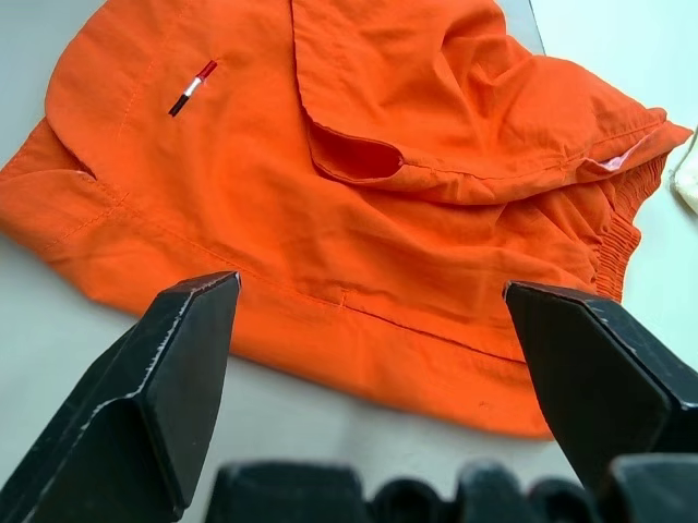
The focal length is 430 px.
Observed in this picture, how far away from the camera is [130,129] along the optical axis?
177mm

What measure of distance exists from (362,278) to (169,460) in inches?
5.27

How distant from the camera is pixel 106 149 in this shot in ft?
0.554

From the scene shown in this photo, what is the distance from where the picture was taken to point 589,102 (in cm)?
26.8

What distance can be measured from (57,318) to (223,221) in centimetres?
6.8

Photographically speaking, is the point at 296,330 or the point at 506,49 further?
the point at 506,49

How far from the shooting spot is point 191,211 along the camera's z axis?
0.173m

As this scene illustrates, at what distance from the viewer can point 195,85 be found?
19.5cm

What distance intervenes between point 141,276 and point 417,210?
0.128 m

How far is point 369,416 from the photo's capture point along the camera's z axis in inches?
7.06

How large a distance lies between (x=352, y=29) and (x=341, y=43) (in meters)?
0.016

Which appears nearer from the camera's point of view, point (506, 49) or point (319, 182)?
point (319, 182)

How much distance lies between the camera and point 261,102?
0.685 feet

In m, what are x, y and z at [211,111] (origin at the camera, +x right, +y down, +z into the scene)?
(-0.059, -0.067, 0.195)

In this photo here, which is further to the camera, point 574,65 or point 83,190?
point 574,65

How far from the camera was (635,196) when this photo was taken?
287mm

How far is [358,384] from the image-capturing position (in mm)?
175

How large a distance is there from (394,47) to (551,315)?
0.221 m

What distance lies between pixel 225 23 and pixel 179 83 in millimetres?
46

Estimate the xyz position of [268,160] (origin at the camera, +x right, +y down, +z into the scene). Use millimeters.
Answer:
(-33, -44, 195)

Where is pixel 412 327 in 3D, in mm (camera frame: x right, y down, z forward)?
(32, 31, 195)
